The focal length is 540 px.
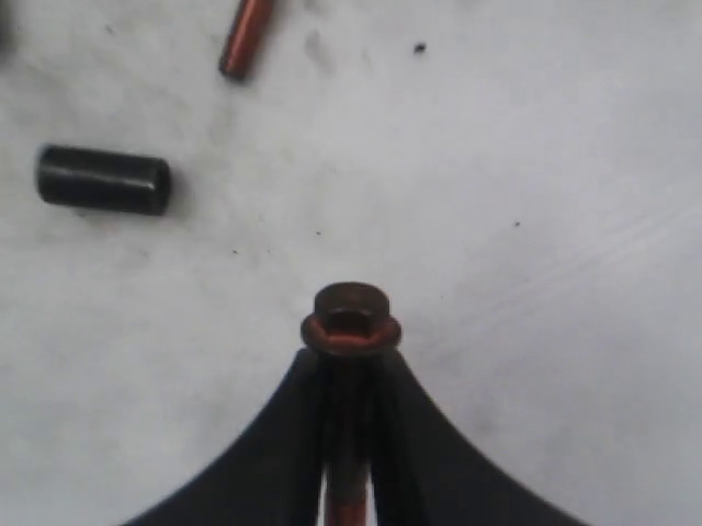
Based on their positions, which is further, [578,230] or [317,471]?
[578,230]

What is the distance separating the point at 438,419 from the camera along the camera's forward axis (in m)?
0.09

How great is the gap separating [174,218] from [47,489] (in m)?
0.11

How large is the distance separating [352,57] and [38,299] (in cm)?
13.3

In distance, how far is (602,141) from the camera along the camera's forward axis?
0.19 metres

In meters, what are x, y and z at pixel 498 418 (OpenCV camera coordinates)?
(0.055, 0.067, 0.204)

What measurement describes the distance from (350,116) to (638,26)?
0.10 m

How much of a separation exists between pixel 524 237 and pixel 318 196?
7.5cm

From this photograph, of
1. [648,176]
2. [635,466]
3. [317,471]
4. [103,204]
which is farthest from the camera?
[635,466]

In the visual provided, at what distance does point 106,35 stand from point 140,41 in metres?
0.01

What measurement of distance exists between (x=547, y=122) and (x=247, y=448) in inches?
5.98

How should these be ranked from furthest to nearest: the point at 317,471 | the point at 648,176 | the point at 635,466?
the point at 635,466 > the point at 648,176 > the point at 317,471

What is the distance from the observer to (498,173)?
0.19 metres

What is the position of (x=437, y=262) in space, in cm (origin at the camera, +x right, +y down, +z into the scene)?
(3.0, 0.8, 19.2)

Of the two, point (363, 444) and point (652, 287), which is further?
point (652, 287)

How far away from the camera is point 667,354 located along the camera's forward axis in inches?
8.07

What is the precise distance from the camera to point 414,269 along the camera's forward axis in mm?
191

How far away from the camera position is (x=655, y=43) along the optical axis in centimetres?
18.2

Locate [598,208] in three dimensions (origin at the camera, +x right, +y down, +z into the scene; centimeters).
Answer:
(8.7, -1.1, 19.2)

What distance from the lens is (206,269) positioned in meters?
0.19

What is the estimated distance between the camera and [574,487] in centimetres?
21.1

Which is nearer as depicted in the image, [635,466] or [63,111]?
[63,111]

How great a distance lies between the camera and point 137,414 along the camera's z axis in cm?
19.3
